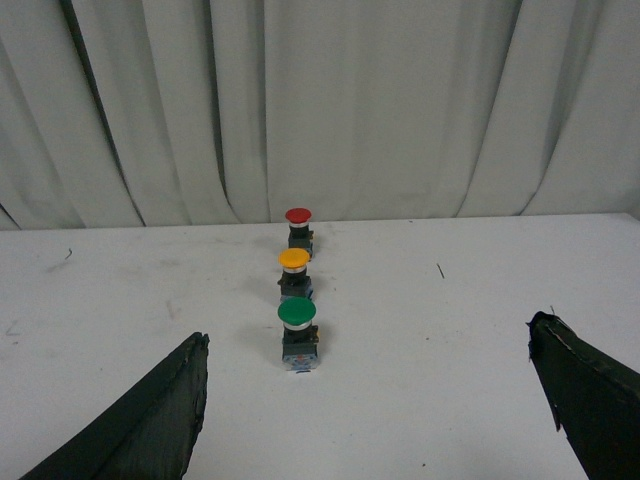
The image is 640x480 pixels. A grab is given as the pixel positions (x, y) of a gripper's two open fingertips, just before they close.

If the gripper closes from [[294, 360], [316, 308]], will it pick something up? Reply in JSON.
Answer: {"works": true}

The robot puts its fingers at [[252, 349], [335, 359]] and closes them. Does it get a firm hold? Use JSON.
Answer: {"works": false, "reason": "slips"}

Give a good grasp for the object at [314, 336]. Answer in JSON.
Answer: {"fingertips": [[270, 330], [327, 332]]}

